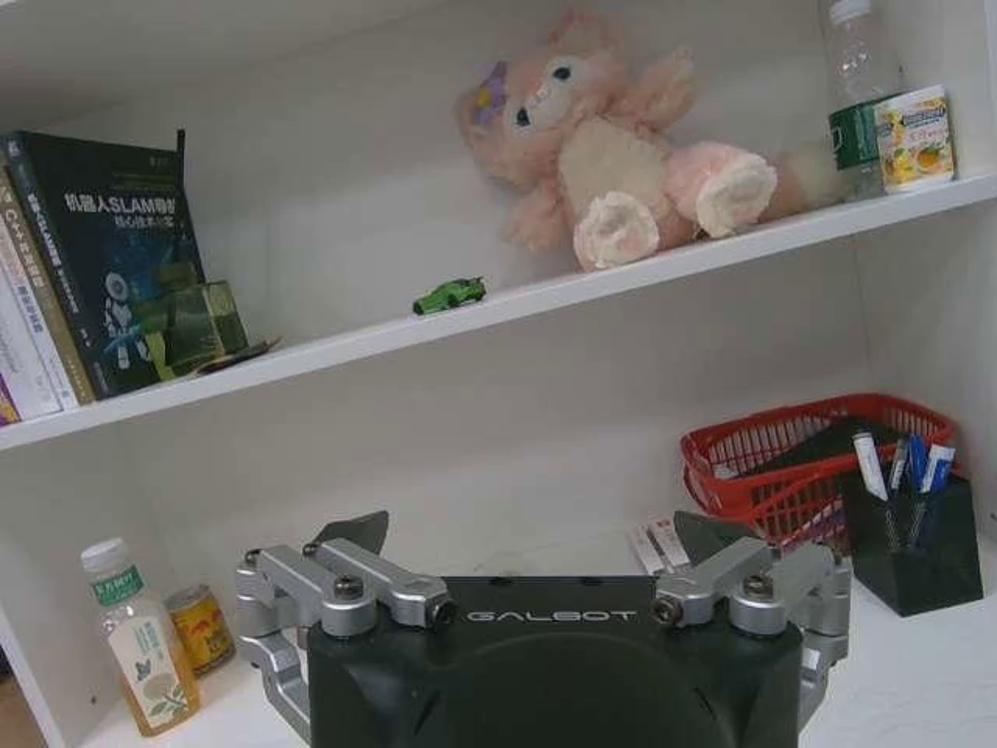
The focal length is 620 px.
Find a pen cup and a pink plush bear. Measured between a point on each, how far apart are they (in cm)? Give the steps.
Pen cup: at (926, 575), depth ≈ 51.6 cm
Pink plush bear: at (558, 123), depth ≈ 60.6 cm
Difference across the image ≈ 51.8 cm
Depth difference = 60.6 - 51.6 = 9.0 cm
Total distance = √(difference across the image² + depth difference²) = √(51.8² + 9.0²) = 52.6 cm
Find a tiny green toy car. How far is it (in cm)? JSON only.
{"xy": [458, 292], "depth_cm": 56.5}
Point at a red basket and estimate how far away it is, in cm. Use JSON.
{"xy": [790, 502], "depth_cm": 59.6}
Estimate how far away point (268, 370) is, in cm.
53.4
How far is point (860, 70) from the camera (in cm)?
55.5
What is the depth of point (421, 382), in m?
0.772
